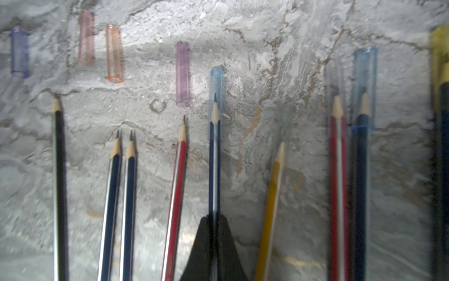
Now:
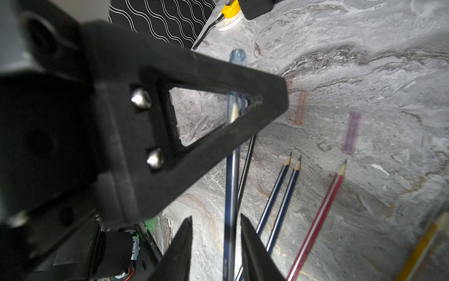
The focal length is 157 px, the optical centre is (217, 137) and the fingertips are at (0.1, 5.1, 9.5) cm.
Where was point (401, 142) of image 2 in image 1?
[232, 69]
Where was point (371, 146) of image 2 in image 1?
[207, 85]
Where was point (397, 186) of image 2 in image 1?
[240, 129]
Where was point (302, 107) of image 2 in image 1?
[117, 52]
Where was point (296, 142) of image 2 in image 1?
[123, 112]
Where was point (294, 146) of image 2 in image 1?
[121, 120]
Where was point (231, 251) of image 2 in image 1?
out of view
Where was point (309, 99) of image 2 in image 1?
[125, 37]
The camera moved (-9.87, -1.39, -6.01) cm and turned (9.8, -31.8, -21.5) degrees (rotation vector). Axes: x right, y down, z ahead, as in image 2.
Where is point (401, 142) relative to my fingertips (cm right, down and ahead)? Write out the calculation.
In image 1: (232, 69)
Lens distortion: small
Without the rotation = (232, 69) rotated by (-9.8, 31.8, 21.5) degrees = (357, 115)
Parallax in x = 357 - 401 = -44 px
Pixels from centre = 357 - 217 = 140 px
Depth = (focal length * move right - pixels from centre * move ahead) / parallax = (157 * (-9.87) - 140 * (-6.01)) / (-44) = (-1549.59 - (-841.4)) / (-44) = -708.19 / (-44) = 16.1 cm
Right of the camera = (x - centre x) * depth / focal length = (401 - 217) * 16.1 / 157 = 18.9 cm
Down from the camera = (y - centre y) * depth / focal length = (142 - 137) * 16.1 / 157 = 0.5 cm
Offset = (right, down, depth) - fingertips = (18.9, 0.5, 16.1) - (0.1, 5.1, 9.5) = (18.8, -4.6, 6.6) cm
Between the fingers? no
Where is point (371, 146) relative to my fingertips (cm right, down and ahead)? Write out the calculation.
In image 1: (207, 85)
Lens distortion: small
Without the rotation = (207, 85) rotated by (-9.8, 31.8, 21.5) degrees = (316, 125)
Parallax in x = 316 - 371 = -55 px
Pixels from centre = 316 - 217 = 99 px
Depth = (focal length * move right - pixels from centre * move ahead) / parallax = (157 * (-9.87) - 99 * (-6.01)) / (-55) = (-1549.59 - (-594.99)) / (-55) = -954.6 / (-55) = 17.4 cm
Right of the camera ≈ 17.2 cm
Down from the camera ≈ 0.9 cm
Offset = (right, down, depth) - fingertips = (17.2, 0.9, 17.4) - (0.1, 5.1, 9.5) = (17.1, -4.2, 7.9) cm
Between the fingers? no
